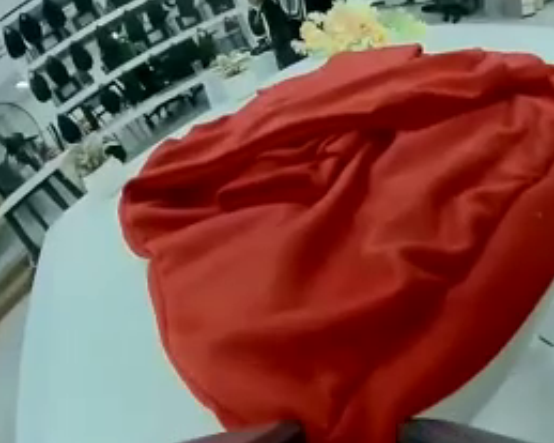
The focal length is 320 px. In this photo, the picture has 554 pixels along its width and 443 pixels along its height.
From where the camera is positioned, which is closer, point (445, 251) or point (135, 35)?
point (445, 251)

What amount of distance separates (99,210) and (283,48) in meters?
1.539

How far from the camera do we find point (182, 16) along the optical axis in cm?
270.2

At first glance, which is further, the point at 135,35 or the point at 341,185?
the point at 135,35

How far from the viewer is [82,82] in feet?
8.358

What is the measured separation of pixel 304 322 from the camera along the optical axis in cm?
12.1

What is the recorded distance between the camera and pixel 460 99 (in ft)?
0.694

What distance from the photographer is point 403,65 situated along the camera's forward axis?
27.0cm

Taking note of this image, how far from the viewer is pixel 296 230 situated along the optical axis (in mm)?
154

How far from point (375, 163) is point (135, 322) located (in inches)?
7.56

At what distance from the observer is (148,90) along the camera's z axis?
2.844 metres

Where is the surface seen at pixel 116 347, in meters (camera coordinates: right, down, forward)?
(-0.113, 0.083, 0.208)

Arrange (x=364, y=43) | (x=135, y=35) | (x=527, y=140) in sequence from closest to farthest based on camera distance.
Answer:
1. (x=527, y=140)
2. (x=364, y=43)
3. (x=135, y=35)

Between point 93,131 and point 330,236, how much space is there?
3190 mm

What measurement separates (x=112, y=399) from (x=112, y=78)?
310.5 cm

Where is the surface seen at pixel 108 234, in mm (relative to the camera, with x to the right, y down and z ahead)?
(-199, 12, 374)

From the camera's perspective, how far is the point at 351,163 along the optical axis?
0.183 metres

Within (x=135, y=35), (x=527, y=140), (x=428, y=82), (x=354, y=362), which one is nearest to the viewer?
(x=354, y=362)

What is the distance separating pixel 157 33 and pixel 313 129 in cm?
310.4

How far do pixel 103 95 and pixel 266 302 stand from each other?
3.067 metres

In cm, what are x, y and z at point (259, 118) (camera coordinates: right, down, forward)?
(-1.6, -8.7, 27.6)

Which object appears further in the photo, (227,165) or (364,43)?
(364,43)

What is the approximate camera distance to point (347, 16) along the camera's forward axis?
566mm
